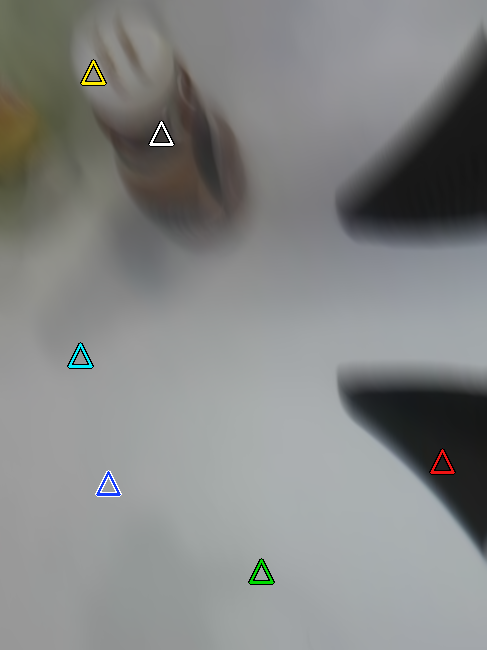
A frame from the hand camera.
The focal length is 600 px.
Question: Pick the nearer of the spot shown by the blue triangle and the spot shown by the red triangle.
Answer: The spot shown by the red triangle.

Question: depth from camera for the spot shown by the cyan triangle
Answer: 14.1 in.

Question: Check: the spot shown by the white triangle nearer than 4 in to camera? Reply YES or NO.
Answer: NO.

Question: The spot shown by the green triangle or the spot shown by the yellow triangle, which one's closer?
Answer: The spot shown by the yellow triangle.

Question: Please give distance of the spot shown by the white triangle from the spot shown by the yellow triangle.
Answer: 1.4 in.

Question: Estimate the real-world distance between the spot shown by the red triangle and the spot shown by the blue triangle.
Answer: 11.7 in.

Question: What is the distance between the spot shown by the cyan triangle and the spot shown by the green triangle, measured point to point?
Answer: 6.4 in.

